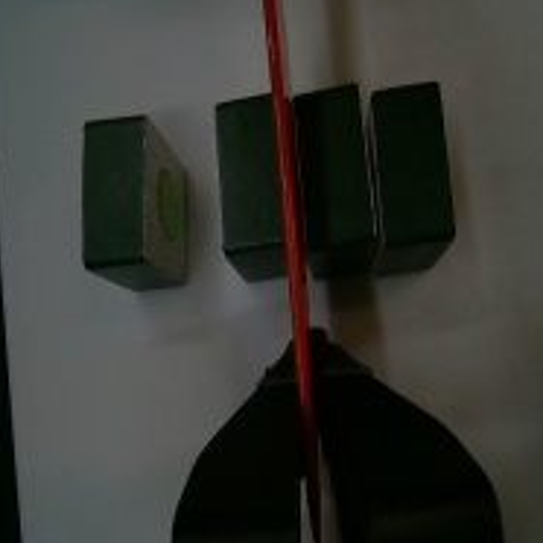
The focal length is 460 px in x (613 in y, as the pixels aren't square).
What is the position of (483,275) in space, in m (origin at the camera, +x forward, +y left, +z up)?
(0.149, -0.071, -0.001)

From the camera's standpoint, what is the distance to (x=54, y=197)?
0.594 ft

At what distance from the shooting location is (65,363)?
0.172 m

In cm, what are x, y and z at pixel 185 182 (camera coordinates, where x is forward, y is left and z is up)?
(16.9, 3.1, 2.4)

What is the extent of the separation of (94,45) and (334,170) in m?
0.113

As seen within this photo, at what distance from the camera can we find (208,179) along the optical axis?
0.170 metres

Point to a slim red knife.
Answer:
(284, 202)

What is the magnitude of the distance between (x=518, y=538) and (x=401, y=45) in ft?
0.430

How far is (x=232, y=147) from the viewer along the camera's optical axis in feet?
0.434

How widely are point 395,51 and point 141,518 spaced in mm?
153

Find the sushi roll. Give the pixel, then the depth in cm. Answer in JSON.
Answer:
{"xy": [328, 185], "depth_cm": 12.7}

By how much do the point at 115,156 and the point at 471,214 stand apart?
11.4cm

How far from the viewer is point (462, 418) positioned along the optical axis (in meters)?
0.145

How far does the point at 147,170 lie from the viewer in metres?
0.137

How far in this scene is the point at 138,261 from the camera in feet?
0.439

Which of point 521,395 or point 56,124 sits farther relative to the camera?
point 56,124

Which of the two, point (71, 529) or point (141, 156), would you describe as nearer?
point (141, 156)

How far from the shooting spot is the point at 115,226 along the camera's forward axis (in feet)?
0.443

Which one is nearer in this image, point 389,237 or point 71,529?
point 389,237
